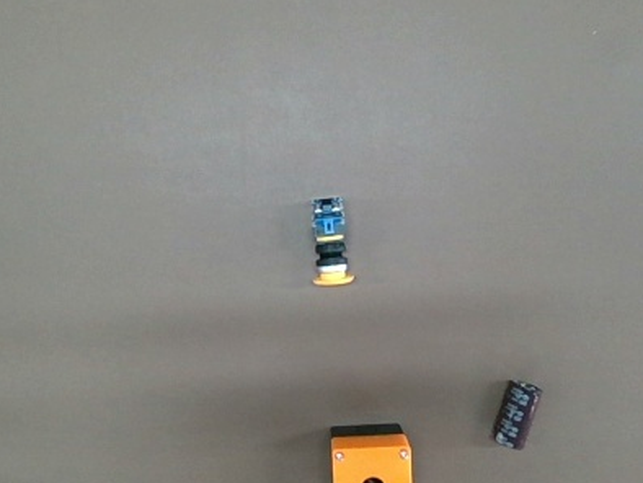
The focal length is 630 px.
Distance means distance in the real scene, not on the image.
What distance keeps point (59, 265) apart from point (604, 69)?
21.68 inches

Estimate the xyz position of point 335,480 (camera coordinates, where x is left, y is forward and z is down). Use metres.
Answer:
(-0.013, 0.567, 0.220)

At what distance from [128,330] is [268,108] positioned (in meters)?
0.256

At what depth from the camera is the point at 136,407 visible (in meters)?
0.620

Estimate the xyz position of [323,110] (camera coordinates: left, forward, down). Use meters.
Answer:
(-0.002, 0.603, -0.122)

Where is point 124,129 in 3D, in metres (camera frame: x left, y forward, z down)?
(0.187, 0.603, -0.106)

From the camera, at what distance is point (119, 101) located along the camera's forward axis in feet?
1.972

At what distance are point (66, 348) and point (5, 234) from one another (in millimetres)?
126

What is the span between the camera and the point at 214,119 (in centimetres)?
60.3

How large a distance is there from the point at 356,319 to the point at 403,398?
0.308ft

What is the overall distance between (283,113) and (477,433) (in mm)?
368

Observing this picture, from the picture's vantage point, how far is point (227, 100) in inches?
23.70

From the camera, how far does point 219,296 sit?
61.4 centimetres

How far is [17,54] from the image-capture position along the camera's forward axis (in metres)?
0.597

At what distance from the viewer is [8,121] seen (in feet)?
1.972

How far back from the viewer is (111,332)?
0.615m

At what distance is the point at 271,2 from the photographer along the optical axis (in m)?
0.596

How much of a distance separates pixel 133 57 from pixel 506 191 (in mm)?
374
